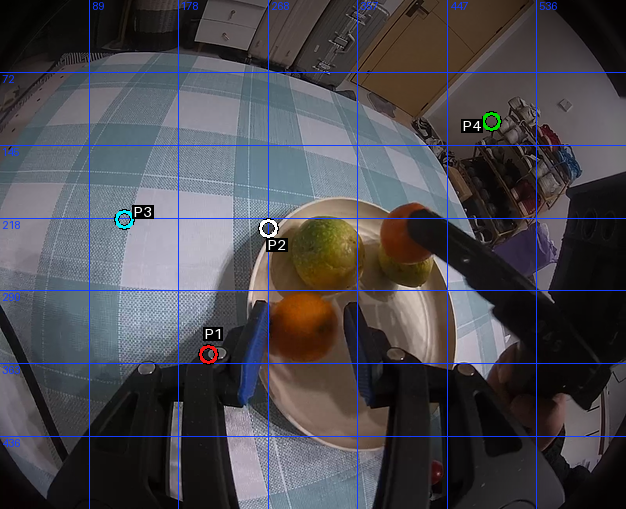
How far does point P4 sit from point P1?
~266 centimeters.

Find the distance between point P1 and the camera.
~7 centimeters.

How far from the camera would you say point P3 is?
~14 centimeters.

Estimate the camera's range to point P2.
~19 centimeters.

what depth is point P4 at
~157 centimeters.

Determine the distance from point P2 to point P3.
~12 centimeters.

